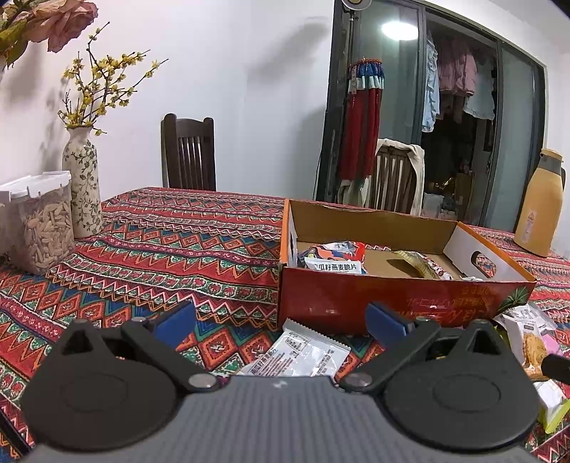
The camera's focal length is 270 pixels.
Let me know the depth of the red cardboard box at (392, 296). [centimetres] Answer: I'd say 21.5 cm.
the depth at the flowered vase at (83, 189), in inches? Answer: 13.5 in, roughly.
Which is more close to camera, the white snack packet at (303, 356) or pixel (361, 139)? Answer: Pretty sure it's the white snack packet at (303, 356).
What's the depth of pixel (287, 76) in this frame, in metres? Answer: It's roughly 1.660 m from the lens.
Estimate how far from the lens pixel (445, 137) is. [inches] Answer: I'd say 121.0 in.
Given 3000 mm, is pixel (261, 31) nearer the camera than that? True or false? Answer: true
